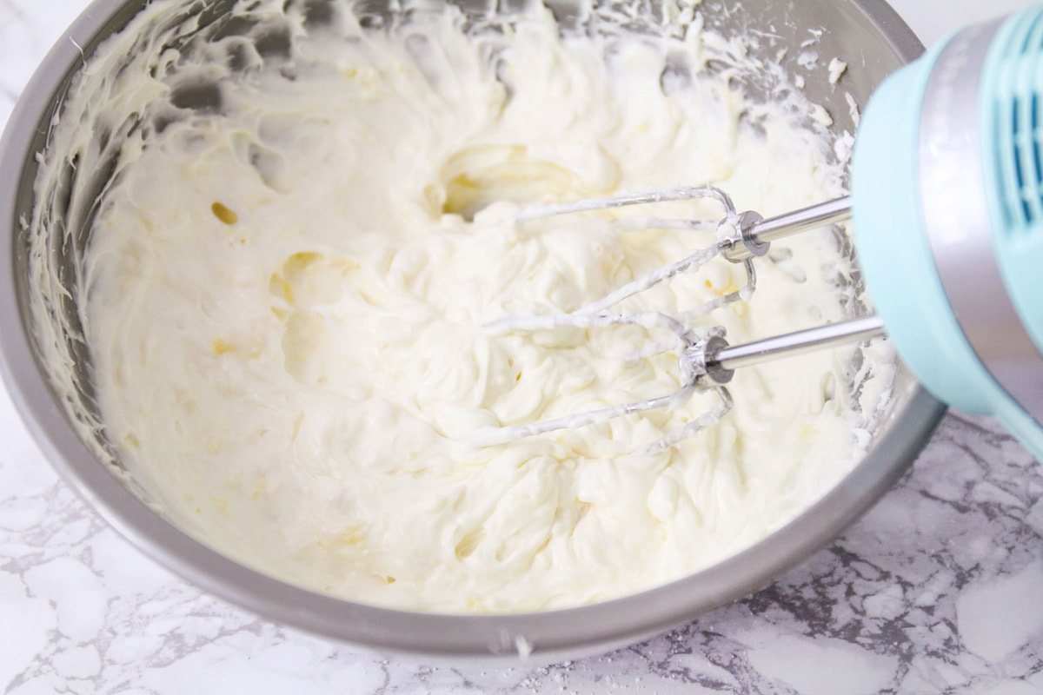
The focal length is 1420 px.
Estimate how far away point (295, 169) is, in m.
0.586
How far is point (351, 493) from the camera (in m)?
0.511
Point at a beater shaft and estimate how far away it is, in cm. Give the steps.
Position in the image: (787, 345)
Opposite edges: (705, 364), (882, 322)
Size in pixels = sqrt((882 - 705)^2 + (364 - 322)^2) = 182 px
Real size: about 5.5 cm
Depth = focal length * real size / size in pixels = 1420 * 5.5 / 182 = 42.9 cm
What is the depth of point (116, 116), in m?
0.529
